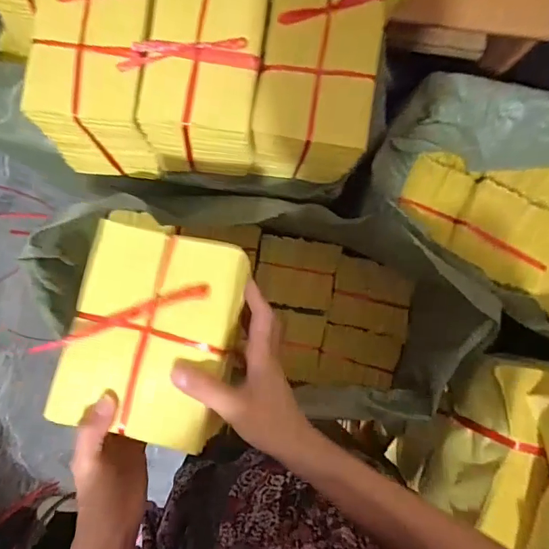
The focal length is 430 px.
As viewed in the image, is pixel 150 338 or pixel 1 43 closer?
pixel 150 338

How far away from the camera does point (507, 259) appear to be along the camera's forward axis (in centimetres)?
59.6

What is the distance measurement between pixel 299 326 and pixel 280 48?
43.4 cm

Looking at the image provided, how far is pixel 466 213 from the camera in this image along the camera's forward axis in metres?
0.623

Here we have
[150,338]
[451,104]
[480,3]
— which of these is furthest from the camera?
[480,3]

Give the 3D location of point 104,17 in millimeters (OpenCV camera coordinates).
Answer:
(-179, -270, 450)

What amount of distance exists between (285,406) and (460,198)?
1.420 feet

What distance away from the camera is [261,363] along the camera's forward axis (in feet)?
1.148

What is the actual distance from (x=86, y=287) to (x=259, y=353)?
150mm

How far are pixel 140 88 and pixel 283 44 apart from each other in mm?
161

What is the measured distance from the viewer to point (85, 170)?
0.548 m

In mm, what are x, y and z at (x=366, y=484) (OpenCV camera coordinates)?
(71, 164, 337)

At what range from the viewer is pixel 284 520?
1.435 ft

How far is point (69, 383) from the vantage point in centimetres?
32.0

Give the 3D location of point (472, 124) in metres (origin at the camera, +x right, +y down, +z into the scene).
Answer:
(0.263, -0.200, 0.596)

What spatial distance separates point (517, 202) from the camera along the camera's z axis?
1.995 ft

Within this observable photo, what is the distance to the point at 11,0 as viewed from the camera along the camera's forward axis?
0.494 m

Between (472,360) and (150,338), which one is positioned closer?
(150,338)

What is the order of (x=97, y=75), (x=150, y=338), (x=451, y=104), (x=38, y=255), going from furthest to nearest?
(x=451, y=104) → (x=38, y=255) → (x=97, y=75) → (x=150, y=338)

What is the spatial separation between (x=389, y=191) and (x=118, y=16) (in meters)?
0.370

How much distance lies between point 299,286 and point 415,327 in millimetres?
209

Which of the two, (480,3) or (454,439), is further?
(480,3)

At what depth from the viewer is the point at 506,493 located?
530 mm
